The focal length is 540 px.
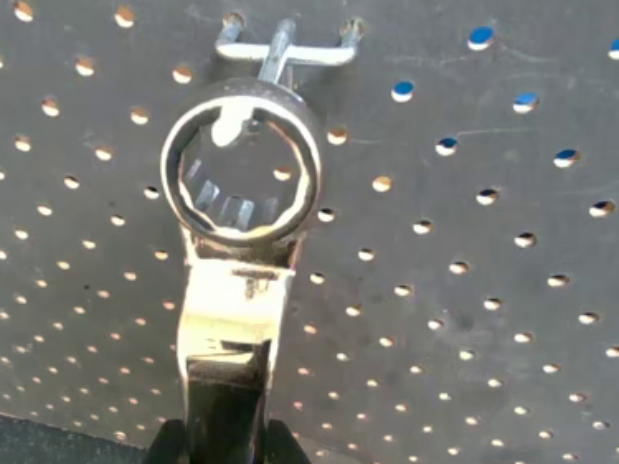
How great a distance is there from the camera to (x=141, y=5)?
0.120 m

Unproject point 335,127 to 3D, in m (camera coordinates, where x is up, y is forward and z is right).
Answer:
(0.026, 0.137, 0.006)

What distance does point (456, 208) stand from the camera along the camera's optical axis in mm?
149

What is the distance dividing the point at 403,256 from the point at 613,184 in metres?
0.052

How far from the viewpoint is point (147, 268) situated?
0.179 metres

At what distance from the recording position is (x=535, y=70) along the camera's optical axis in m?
0.124

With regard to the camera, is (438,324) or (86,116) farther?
(438,324)

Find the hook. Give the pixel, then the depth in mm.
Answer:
(284, 47), 121 mm

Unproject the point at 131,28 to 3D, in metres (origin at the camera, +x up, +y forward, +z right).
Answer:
(0.048, 0.124, -0.042)

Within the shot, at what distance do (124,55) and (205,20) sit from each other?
2.3 centimetres

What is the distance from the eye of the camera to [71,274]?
187 mm

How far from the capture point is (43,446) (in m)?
0.274

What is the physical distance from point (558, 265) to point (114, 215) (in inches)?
5.12

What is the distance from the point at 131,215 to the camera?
0.163m

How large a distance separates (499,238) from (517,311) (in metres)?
0.030

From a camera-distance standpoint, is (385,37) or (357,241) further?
(357,241)

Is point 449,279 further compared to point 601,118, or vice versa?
point 449,279

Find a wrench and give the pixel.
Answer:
(240, 169)

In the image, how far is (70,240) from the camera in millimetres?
174
